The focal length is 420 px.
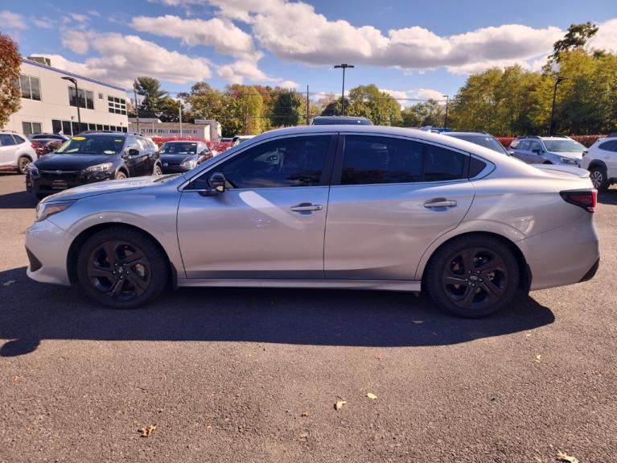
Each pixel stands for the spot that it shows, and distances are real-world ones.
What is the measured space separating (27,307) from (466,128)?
57.4 metres

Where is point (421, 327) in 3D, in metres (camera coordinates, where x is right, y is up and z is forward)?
(0.97, -0.83, 3.61)

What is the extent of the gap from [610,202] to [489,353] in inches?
399

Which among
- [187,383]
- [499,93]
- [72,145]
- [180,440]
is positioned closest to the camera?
[180,440]

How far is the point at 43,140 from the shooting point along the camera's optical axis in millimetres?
22047

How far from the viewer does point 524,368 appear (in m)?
3.00

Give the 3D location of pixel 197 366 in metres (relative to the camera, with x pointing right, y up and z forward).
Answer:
(-0.78, -0.95, 2.96)

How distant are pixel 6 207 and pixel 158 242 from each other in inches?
303

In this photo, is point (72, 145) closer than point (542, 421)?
No

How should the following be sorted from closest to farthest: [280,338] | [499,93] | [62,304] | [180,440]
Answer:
1. [180,440]
2. [280,338]
3. [62,304]
4. [499,93]

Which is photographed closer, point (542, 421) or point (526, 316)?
point (542, 421)

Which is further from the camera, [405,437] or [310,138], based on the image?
[310,138]

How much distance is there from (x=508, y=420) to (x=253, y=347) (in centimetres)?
179

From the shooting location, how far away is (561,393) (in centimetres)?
272

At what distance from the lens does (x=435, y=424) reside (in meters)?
2.41

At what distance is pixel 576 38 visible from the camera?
57.6 m

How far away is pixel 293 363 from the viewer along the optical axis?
3.03m

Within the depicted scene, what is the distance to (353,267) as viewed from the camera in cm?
372

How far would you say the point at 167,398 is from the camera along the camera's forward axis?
2.61 meters

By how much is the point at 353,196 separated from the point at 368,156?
0.41 m

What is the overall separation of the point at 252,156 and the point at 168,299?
5.40ft

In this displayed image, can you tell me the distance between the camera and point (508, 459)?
2158mm

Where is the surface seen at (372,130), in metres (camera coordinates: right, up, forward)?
(0.59, 0.93, 3.88)
